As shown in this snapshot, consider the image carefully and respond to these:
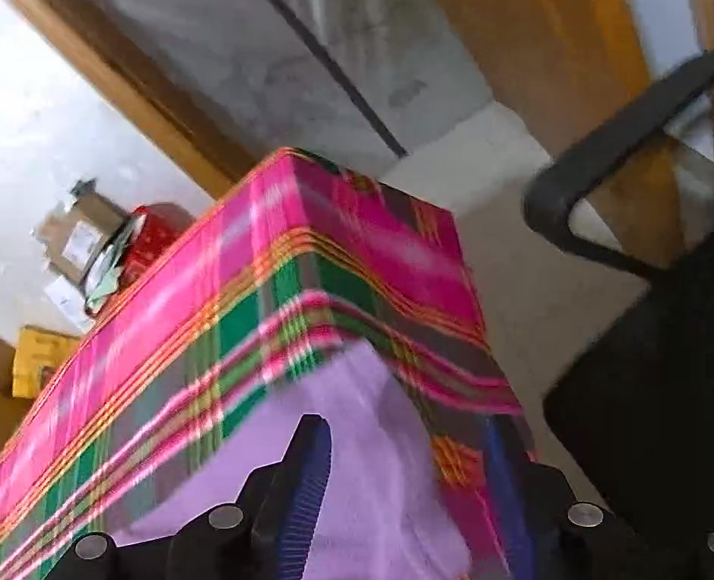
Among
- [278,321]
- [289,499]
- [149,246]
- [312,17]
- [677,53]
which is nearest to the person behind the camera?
[289,499]

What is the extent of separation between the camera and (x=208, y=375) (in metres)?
0.258

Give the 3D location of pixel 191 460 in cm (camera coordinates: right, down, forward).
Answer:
(-8.8, 8.8, 22.4)

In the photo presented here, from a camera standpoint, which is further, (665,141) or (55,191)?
(55,191)

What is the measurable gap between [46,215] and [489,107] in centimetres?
147.5

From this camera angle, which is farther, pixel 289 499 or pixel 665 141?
pixel 665 141

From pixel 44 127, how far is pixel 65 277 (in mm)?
410

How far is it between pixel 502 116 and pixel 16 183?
1.550 meters

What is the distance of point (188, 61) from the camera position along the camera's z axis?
4.031ft

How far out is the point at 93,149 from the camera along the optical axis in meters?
1.070

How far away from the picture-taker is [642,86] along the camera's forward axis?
1.379 feet

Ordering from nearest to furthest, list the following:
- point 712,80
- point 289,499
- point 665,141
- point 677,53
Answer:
point 289,499, point 712,80, point 665,141, point 677,53

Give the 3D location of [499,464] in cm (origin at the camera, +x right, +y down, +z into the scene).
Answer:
(3.0, 3.8, 9.4)

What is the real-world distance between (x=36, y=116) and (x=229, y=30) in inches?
23.94

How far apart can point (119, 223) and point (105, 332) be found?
84.7cm

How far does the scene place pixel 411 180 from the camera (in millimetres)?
1571

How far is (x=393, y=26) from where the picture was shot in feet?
4.271

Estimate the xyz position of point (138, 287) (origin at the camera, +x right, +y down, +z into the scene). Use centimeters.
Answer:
(-21.7, -0.3, 43.1)

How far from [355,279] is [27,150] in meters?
1.214

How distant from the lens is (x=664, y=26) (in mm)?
611

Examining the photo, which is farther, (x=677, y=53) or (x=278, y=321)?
(x=677, y=53)

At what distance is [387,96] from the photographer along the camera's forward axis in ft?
4.771

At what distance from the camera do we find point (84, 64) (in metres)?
0.925
